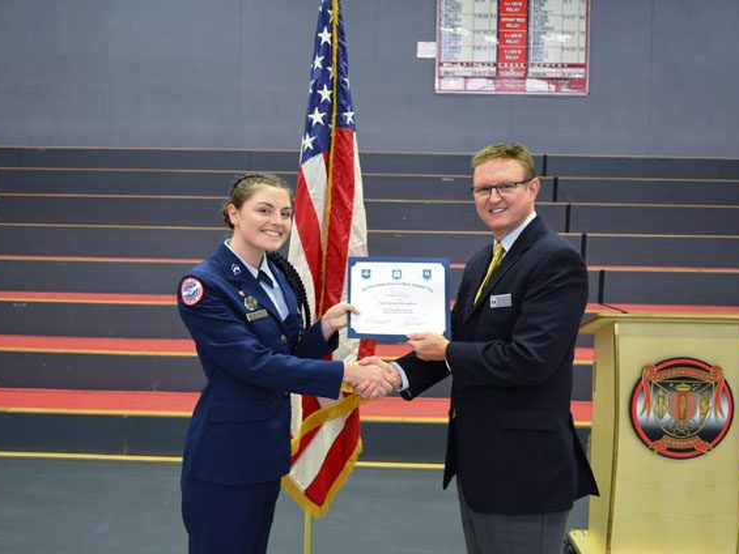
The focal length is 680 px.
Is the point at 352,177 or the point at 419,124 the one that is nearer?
the point at 352,177

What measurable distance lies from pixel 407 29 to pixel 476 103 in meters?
0.98

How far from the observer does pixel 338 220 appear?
2.21 meters

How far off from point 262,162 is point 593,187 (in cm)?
282

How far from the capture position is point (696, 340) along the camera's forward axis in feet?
7.12

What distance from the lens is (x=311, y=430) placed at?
216 centimetres

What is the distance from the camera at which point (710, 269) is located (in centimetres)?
460

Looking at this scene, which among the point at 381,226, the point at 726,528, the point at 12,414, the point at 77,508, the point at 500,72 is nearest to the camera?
the point at 726,528

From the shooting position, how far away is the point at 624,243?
480cm

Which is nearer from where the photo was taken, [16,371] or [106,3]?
[16,371]

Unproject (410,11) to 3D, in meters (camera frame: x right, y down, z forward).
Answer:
(0.39, -2.55, 6.51)

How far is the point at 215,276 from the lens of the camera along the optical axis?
151cm

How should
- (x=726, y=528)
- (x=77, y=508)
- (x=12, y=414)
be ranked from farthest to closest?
(x=12, y=414)
(x=77, y=508)
(x=726, y=528)

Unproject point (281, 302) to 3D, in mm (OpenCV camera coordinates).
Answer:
(-219, 64, 1687)

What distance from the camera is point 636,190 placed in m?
5.59

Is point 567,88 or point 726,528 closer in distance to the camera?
point 726,528

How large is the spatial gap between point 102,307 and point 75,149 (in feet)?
8.96

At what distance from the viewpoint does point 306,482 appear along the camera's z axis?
216 centimetres

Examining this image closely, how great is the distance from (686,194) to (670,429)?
12.8 ft

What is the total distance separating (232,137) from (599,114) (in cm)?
357

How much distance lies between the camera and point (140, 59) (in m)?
6.53

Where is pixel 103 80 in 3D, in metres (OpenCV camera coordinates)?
(-2.58, -1.92, 6.56)

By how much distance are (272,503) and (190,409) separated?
6.30ft
